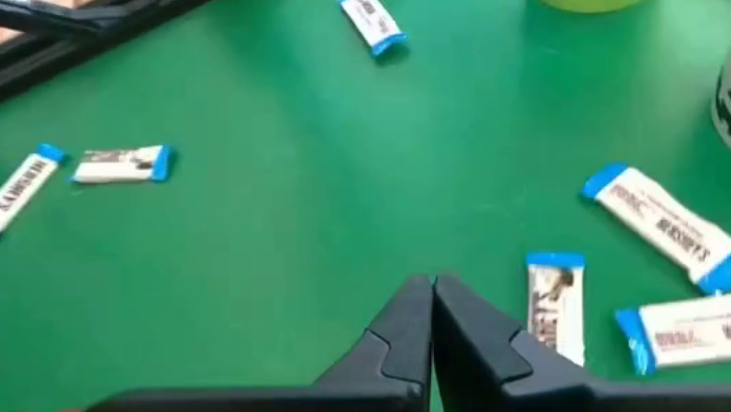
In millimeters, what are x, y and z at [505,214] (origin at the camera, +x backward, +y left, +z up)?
(-286, -90, -6)

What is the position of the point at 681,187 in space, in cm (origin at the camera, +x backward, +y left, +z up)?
(-26.4, -19.5, 1.2)

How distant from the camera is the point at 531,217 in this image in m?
0.280

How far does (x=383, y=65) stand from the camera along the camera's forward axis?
0.377 metres

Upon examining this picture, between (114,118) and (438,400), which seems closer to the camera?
(438,400)

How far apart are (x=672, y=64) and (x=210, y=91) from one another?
0.374 m

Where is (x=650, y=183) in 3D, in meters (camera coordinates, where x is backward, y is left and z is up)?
(-0.261, -0.172, 0.014)

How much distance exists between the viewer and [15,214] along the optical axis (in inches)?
15.64

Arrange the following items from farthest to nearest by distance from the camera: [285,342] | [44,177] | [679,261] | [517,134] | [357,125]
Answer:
[44,177]
[357,125]
[517,134]
[285,342]
[679,261]

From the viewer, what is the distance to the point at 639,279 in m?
0.245

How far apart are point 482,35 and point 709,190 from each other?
0.202 metres

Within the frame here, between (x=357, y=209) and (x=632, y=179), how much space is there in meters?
0.177

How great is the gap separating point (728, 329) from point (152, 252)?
367 mm

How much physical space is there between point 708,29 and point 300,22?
0.336 meters

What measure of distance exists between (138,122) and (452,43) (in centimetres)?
28.7

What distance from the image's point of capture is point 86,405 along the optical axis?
0.973 ft

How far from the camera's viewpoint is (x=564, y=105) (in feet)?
1.027

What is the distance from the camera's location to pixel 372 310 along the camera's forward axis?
0.912 feet

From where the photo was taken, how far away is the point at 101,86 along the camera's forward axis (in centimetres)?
46.1

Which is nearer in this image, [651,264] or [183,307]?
[651,264]

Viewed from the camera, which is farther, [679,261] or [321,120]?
[321,120]

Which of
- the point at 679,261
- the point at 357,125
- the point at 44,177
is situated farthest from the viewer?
the point at 44,177

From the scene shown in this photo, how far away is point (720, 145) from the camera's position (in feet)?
0.884
